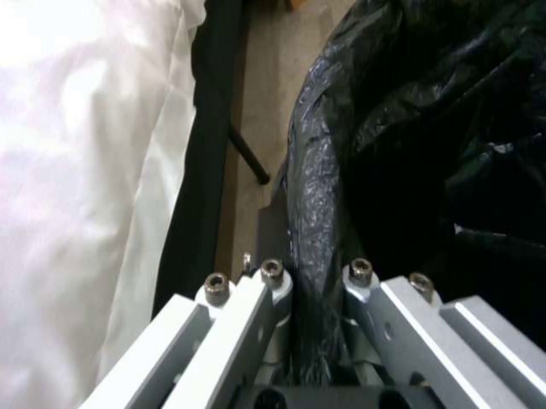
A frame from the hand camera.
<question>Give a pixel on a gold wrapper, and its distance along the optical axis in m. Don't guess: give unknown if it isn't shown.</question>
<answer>unknown</answer>
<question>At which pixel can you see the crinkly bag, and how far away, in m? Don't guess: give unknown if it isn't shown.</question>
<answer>(427, 141), 0.172 m</answer>
